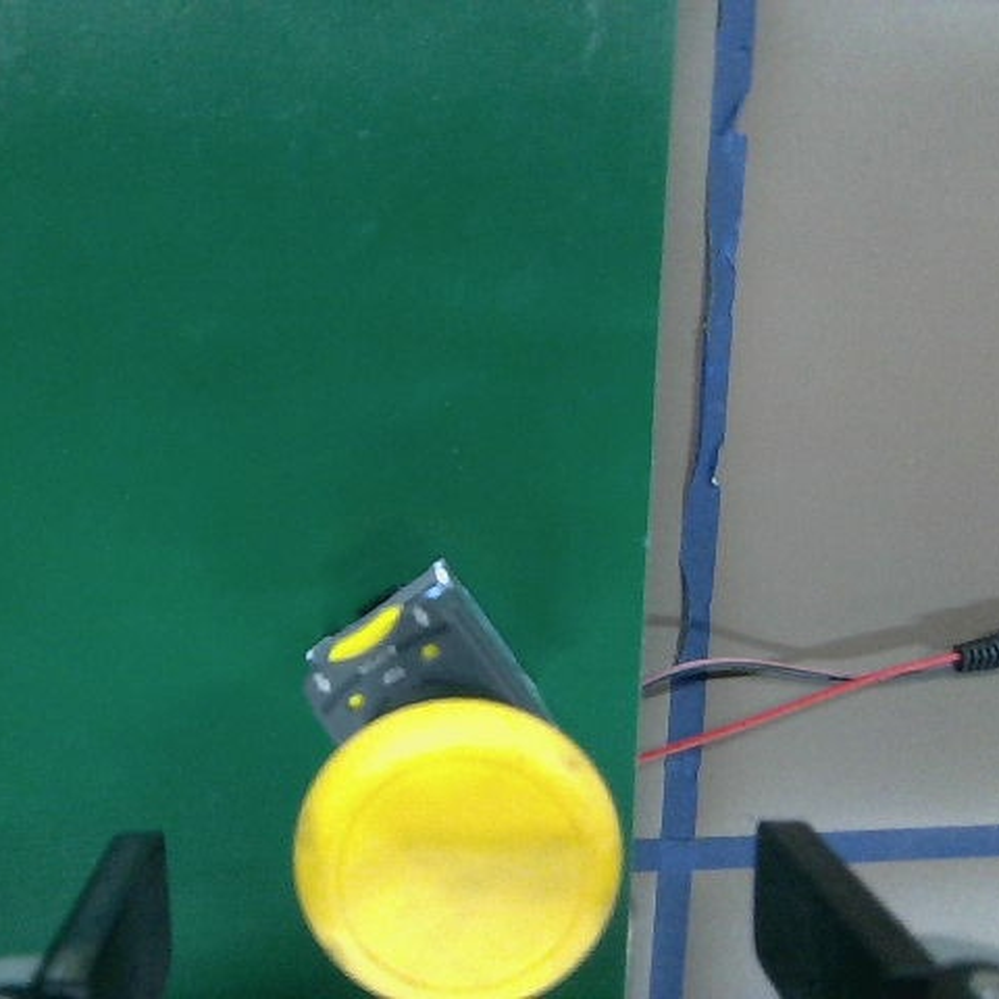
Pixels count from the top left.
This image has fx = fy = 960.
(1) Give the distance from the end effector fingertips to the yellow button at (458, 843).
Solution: 3 cm
